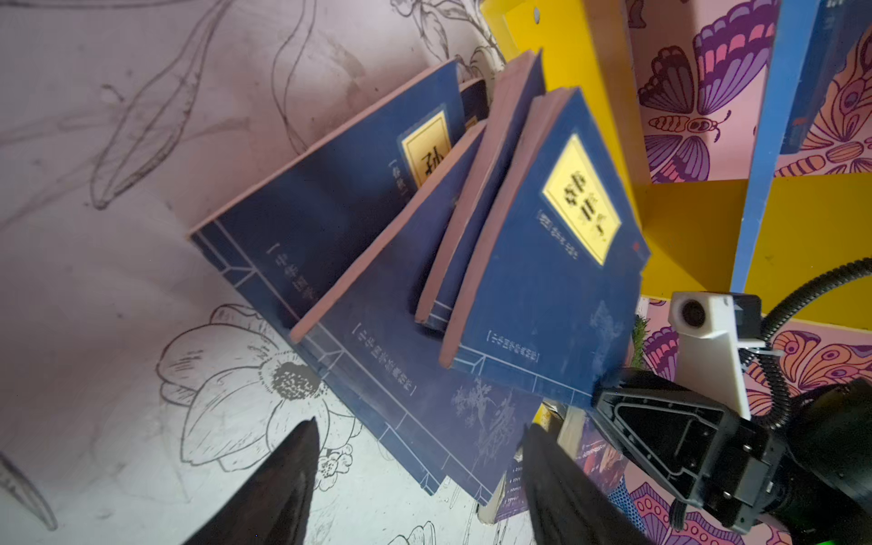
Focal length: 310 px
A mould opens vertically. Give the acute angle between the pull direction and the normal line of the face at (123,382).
0 deg
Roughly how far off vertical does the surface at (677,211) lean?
0 deg
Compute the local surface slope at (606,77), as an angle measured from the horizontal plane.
1 deg
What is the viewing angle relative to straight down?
48 deg
